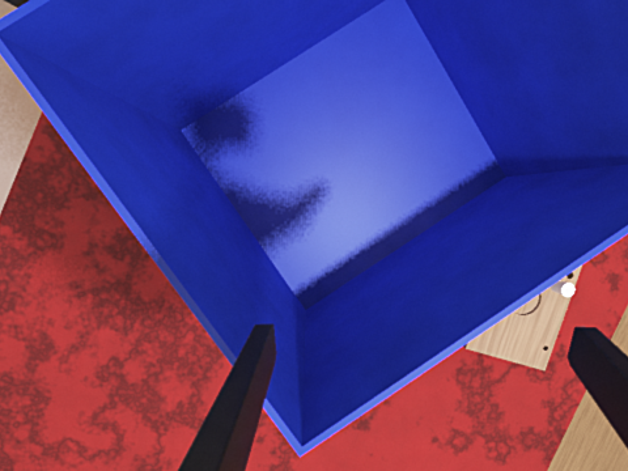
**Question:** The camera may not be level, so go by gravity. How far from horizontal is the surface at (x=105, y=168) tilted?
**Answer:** around 90 deg

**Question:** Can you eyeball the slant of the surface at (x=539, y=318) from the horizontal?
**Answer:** around 1 deg

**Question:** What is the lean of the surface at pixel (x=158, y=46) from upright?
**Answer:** around 0 deg

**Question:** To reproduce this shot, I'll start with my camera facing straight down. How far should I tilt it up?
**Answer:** around 6 deg

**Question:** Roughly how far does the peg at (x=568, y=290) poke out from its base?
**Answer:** around 1 inch

